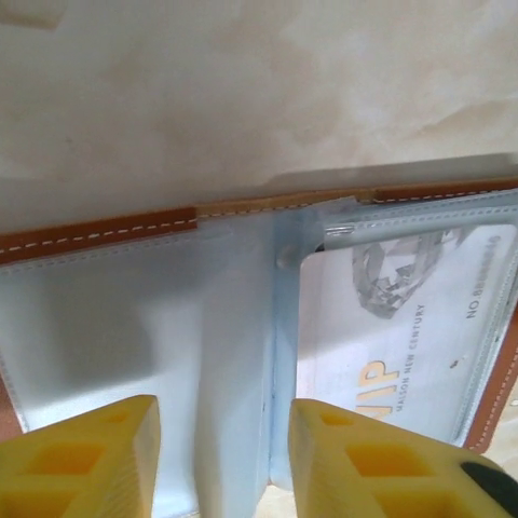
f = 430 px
Centering the tool tip on the white credit card calls for a sideways translation of 1.7in to the right.
Centering the tool tip on the card holder located at (50, 324) calls for a sideways translation of 1.5in to the left.
